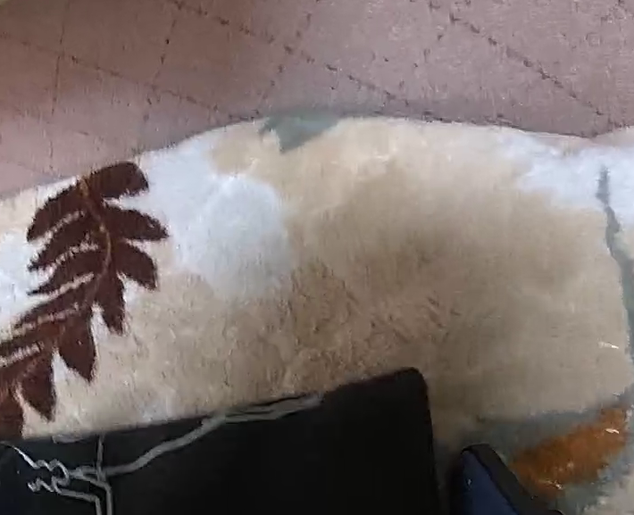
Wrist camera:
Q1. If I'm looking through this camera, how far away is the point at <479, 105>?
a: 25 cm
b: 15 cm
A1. b

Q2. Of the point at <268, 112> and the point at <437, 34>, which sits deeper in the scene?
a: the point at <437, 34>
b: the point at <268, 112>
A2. b

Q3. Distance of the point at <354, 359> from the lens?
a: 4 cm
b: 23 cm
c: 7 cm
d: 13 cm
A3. d

